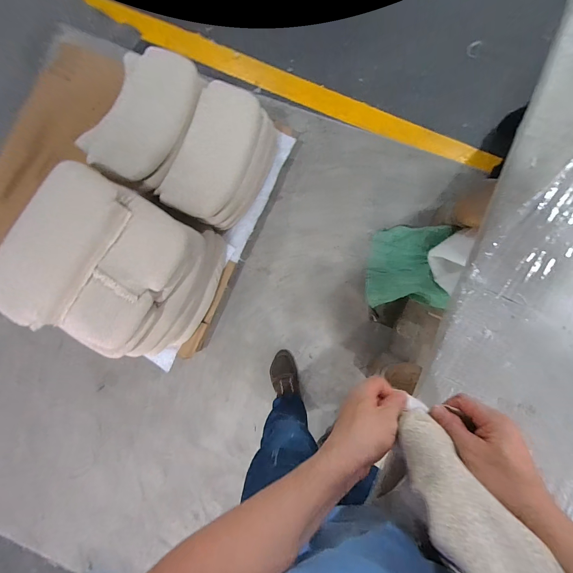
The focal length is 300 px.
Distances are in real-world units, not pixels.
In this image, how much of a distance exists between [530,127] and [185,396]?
4.424ft

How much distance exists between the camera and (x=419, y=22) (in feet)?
4.254

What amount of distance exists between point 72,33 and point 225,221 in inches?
45.49

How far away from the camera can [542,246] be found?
0.483 m

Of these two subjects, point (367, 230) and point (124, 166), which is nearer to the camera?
point (124, 166)

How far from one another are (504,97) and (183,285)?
59.74 inches

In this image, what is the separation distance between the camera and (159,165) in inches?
39.78

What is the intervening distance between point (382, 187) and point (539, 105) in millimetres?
769

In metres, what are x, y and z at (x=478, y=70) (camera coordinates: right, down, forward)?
(0.832, -0.938, 1.306)

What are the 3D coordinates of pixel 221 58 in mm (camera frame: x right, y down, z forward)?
(-286, -1002, 1320)

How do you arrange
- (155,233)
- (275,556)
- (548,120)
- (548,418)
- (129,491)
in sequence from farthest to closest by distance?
(129,491), (155,233), (548,120), (548,418), (275,556)

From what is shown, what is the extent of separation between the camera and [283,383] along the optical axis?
3.930 ft

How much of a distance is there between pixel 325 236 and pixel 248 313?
468mm

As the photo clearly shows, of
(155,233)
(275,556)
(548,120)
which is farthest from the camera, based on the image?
(155,233)

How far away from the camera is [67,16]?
1.377 meters

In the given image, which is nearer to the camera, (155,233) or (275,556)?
(275,556)

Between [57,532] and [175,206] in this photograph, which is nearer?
[175,206]

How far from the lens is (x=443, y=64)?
1.331 m

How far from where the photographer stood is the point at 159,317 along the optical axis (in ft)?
3.075

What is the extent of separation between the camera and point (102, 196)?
843mm

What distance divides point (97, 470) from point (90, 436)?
0.138 m

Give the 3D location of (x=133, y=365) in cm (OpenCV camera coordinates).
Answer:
(-66.7, 34.4, 131.0)

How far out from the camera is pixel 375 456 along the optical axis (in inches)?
12.89
